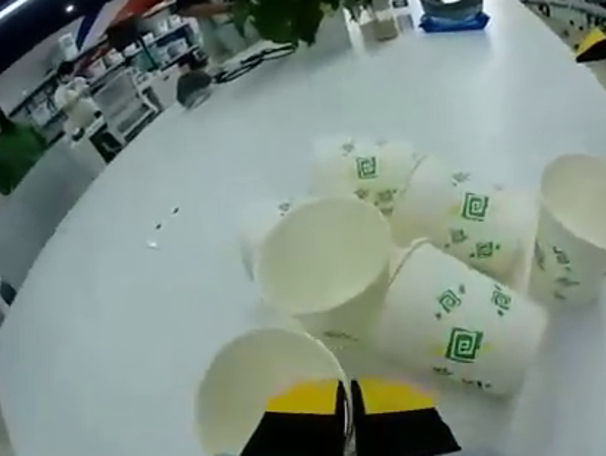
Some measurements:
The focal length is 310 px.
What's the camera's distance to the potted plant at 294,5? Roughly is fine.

22 inches

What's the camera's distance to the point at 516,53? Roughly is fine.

16 inches

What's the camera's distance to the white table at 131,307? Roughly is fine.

13 inches

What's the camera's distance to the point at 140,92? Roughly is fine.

96 inches

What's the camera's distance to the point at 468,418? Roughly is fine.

5 inches

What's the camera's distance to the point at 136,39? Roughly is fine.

115 inches

